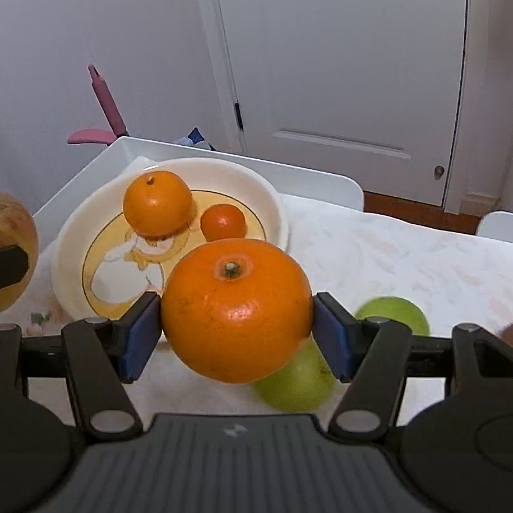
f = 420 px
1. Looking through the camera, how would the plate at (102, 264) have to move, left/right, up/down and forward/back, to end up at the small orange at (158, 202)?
5.4 centimetres to the right; 5.6 centimetres up; 1.0 centimetres back
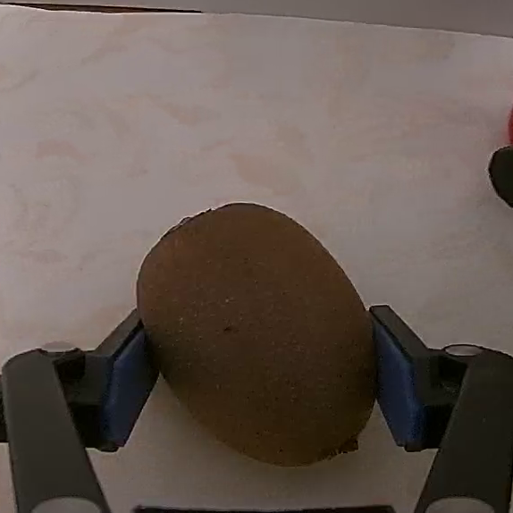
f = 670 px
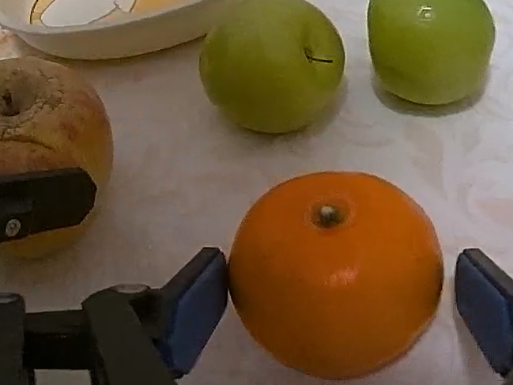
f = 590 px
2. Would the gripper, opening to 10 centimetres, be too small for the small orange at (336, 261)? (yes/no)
no
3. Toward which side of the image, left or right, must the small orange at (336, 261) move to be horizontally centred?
left
